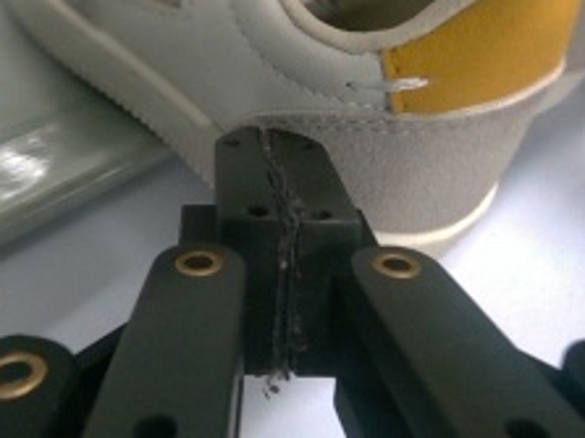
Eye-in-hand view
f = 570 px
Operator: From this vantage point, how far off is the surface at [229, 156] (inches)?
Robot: 3.9 inches
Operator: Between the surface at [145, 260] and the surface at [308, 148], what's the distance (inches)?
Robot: 2.2 inches
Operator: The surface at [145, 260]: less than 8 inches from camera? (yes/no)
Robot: yes
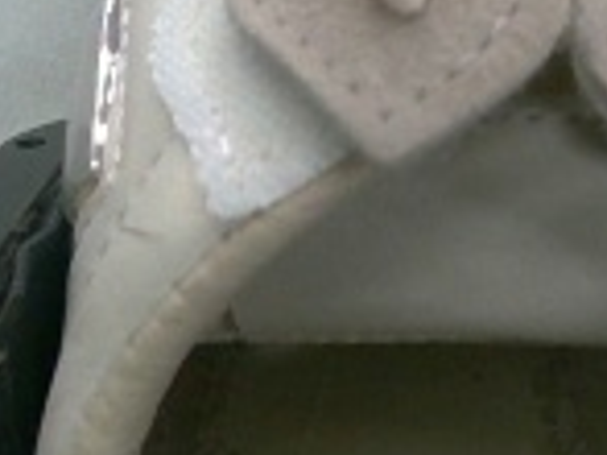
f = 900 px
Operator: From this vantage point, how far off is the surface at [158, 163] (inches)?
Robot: 2.5 inches
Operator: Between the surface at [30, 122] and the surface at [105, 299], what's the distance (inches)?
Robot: 3.0 inches
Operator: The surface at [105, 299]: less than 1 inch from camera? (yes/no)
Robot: no
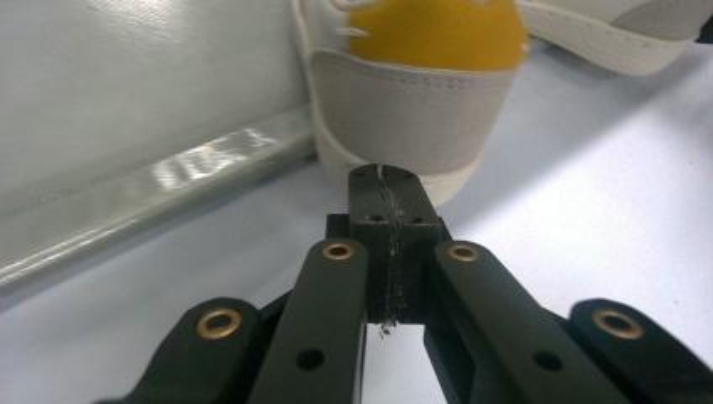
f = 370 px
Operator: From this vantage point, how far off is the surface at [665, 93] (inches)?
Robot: 9.2 inches
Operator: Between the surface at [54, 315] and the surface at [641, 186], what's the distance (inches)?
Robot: 10.2 inches
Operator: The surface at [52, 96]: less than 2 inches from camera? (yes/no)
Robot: no
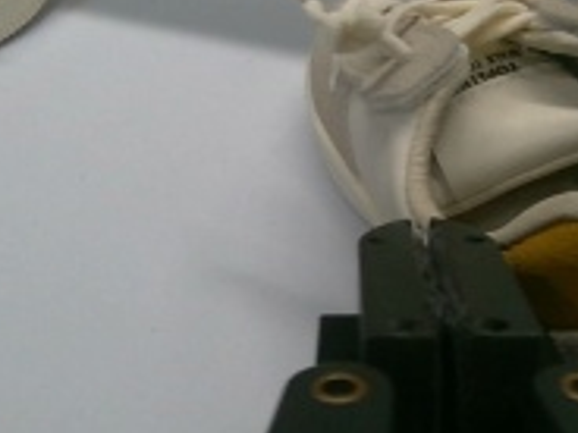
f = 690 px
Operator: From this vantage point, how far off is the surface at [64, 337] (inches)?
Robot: 7.5 inches
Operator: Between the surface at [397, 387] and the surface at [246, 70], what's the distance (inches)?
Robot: 7.7 inches
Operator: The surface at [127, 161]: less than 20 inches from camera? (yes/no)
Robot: yes
